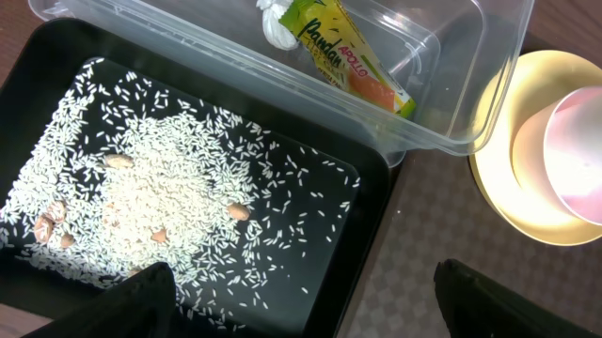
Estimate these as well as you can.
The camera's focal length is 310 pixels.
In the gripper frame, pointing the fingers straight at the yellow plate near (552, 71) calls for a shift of 10.0 in right and 1.0 in up.
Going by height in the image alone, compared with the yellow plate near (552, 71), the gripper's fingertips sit lower.
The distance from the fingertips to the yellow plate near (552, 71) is 14.1 in.
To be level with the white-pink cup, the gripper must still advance 7.3 in.
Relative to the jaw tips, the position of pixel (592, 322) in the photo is lower.
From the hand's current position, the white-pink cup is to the right.
